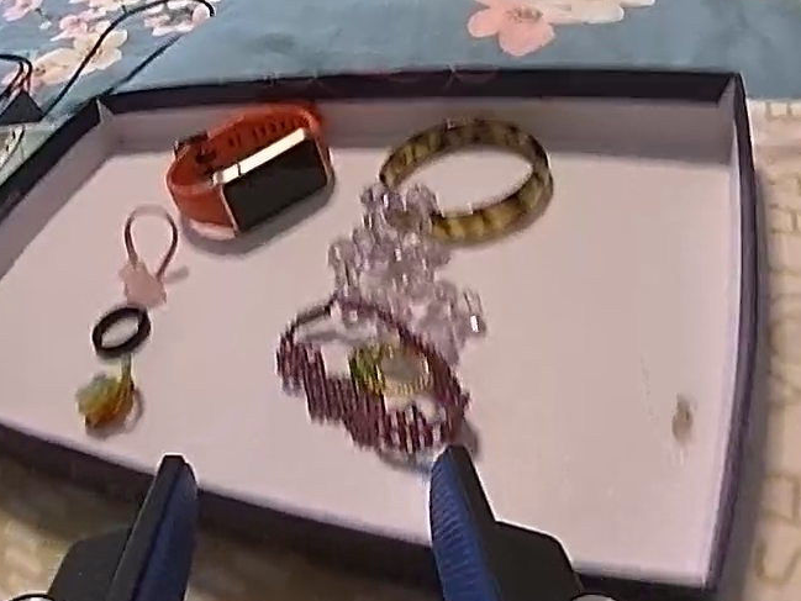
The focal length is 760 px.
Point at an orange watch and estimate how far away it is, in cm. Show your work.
Pixel: (251, 174)
Opposite edges: (175, 208), (324, 133)
Apparent span = sqrt((324 - 175)^2 + (208 - 133)^2) = 167 px
Actual span: about 6.4 cm
Distance from the camera = focal length * actual span / apparent span = 760 * 6.4 / 167 = 29.1 cm
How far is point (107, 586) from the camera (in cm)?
8.7
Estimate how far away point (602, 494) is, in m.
0.169
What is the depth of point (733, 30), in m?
0.429
